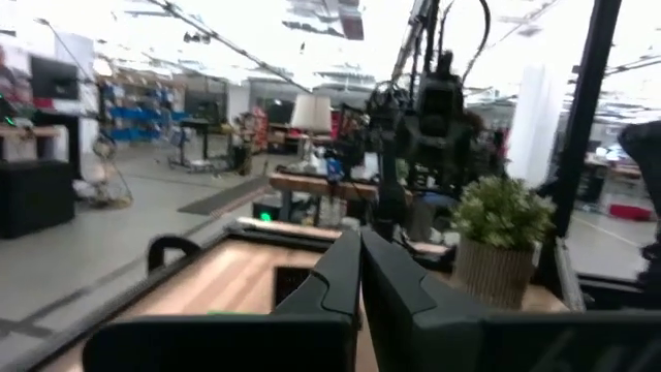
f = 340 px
From the camera's viewpoint, the closer of the surface at 305,44 and the surface at 401,210 is the surface at 401,210.
The camera is separated from the surface at 380,223 by 0.8 m.
The z-distance from the camera to the surface at 167,125 is 5.4 m.
Taking depth into account, the surface at 278,152 and the surface at 151,168 are 2.0 m apart.
From the lens, the surface at 127,24 is about 4.9 m away.
